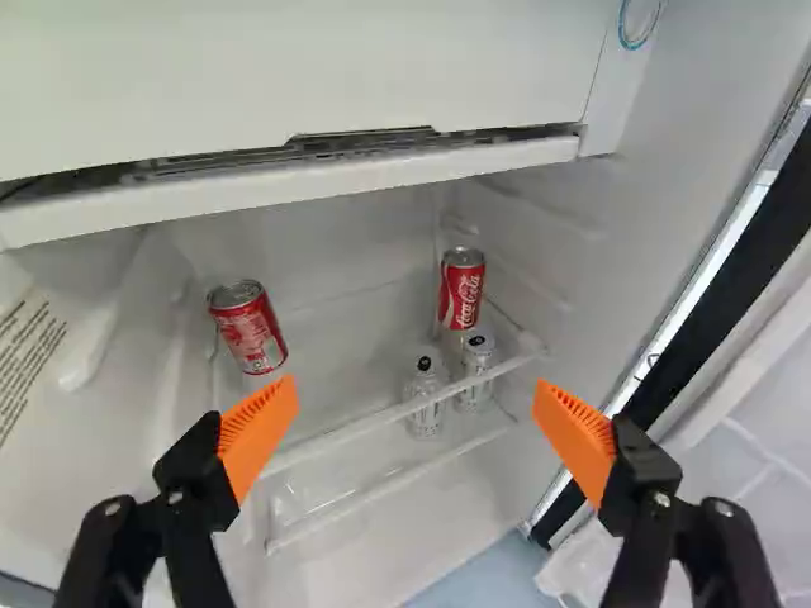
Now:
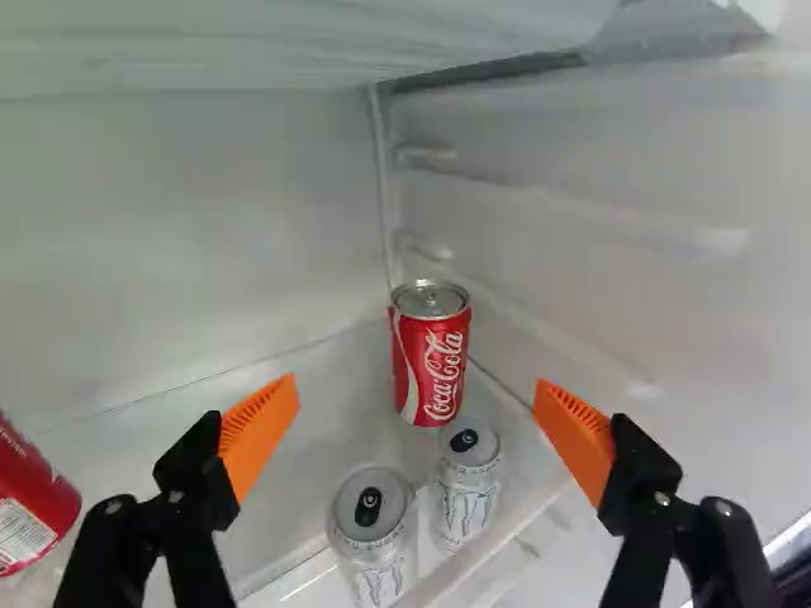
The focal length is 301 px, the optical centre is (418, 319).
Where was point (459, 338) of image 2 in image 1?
[477, 278]
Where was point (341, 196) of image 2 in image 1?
[409, 189]
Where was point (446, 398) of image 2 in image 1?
[469, 312]
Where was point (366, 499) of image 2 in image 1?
[423, 361]
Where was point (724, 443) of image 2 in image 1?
[596, 330]
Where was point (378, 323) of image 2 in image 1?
[428, 271]
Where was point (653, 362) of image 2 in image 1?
[571, 293]
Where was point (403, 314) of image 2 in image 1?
[449, 265]
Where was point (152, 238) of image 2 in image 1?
[308, 216]
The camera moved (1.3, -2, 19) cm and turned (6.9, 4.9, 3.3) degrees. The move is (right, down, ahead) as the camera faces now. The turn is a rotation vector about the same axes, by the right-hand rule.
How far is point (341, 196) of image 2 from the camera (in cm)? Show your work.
Same point in image 1: (409, 189)
Lens distortion: small
Without the rotation = (409, 189) rotated by (-6.9, -4.9, -3.3) degrees = (378, 231)
Shift in x = 378 - 341 = 37 px
Pixels from centre = 378 - 418 = -40 px
Depth = (focal length * move right - pixels from centre * move ahead) / shift = (301 * 1.3 - (-40) * 19) / 37 = (391.3 - (-760)) / 37 = 1151.3 / 37 = 31.1 cm
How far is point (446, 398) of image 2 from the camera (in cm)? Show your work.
Same point in image 1: (469, 312)
Lens distortion: small
Without the rotation = (469, 312) rotated by (-6.9, -4.9, -3.3) degrees = (444, 346)
Shift in y = 346 - 398 = -52 px
Pixels from centre = 346 - 319 = 27 px
Depth = (focal length * move down - pixels from centre * move ahead) / shift = (301 * (-2) - 27 * 19) / (-52) = (-602 - 513) / (-52) = -1115 / (-52) = 21.4 cm
